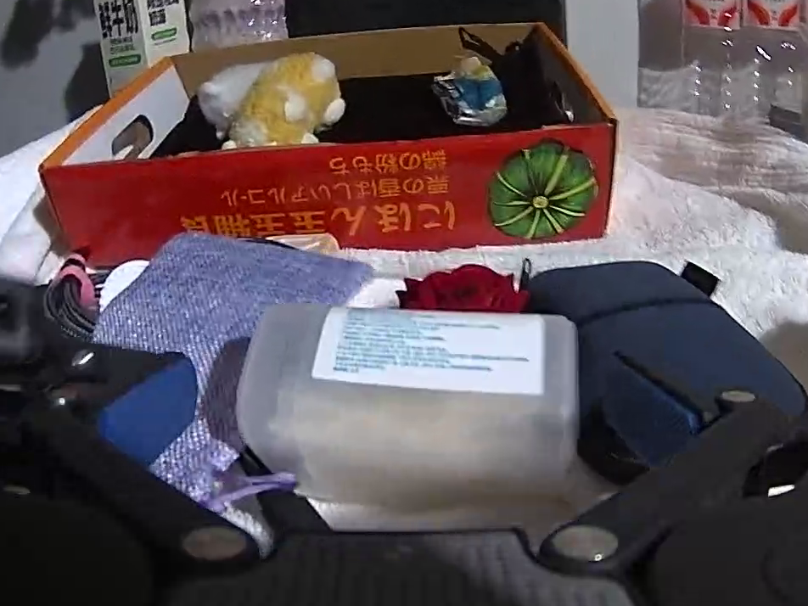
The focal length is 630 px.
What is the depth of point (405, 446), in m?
0.147
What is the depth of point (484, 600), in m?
0.048
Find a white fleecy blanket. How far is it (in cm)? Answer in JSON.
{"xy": [756, 207], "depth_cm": 30.0}
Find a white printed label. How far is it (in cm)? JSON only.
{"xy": [412, 349], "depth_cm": 15.5}
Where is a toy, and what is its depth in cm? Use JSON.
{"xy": [294, 100], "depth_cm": 41.0}
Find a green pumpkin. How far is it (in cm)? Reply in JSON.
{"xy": [544, 188], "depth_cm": 31.7}
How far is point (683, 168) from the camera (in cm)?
38.3
